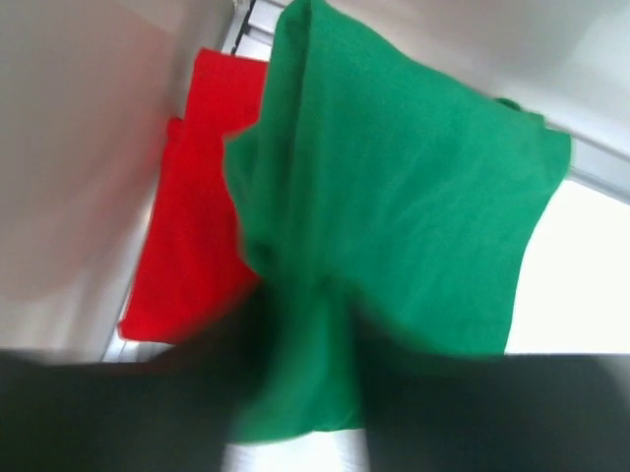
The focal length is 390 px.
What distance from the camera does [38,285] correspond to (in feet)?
0.570

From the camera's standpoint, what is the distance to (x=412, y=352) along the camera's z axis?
0.257 ft

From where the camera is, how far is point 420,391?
0.037m

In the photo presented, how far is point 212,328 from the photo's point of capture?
93 mm

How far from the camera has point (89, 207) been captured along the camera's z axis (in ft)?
0.628

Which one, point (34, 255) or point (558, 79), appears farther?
point (558, 79)

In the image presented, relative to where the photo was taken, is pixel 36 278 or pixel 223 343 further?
pixel 36 278

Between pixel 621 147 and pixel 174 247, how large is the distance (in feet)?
1.078

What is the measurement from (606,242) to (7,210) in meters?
0.372

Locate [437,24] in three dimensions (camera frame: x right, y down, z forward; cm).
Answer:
(8.8, -15.4, 27.4)

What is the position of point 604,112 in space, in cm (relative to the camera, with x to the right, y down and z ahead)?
(21.9, -9.6, 28.8)

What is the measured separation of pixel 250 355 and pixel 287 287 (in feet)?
0.072

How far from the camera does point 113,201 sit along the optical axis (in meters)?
0.215

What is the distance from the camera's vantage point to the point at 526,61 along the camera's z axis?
0.280 meters

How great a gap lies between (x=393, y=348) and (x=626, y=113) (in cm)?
32.5

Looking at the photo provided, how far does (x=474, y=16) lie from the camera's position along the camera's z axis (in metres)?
0.274

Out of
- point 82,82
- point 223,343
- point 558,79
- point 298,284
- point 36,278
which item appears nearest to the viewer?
point 223,343
